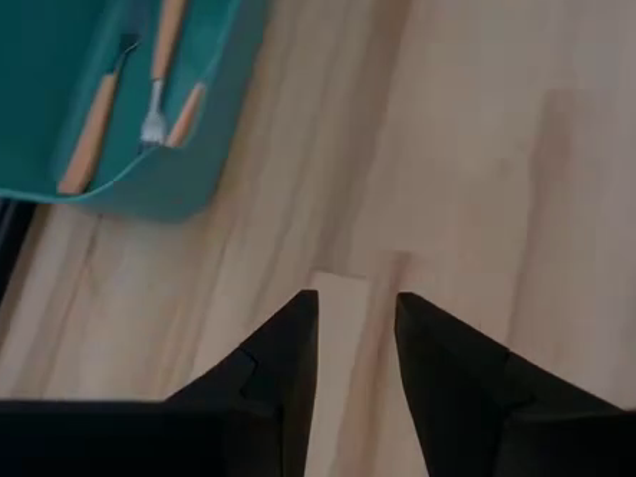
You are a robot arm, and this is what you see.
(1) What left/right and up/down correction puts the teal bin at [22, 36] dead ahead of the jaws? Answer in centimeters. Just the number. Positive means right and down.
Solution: -24.0, -8.0
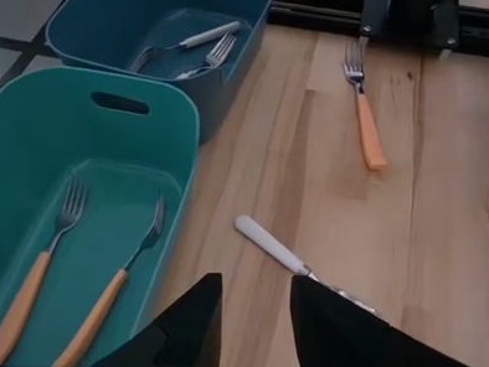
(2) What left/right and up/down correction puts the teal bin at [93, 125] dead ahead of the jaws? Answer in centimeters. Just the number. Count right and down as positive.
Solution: -15.0, -1.3
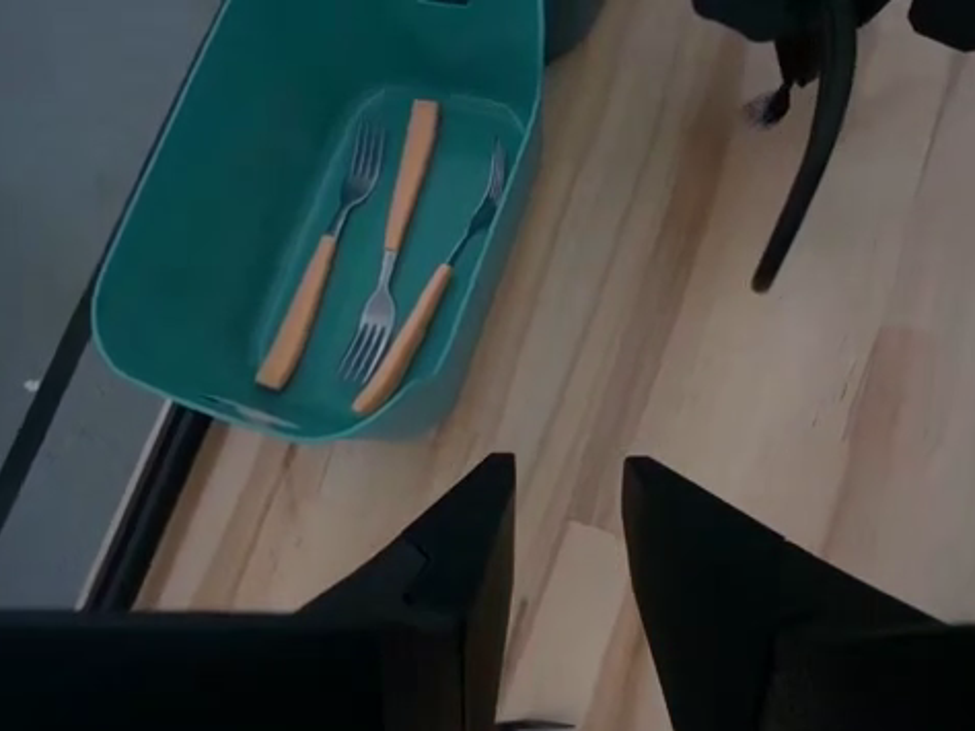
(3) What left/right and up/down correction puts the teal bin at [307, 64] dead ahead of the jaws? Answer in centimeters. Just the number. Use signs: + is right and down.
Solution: -15.0, -9.9
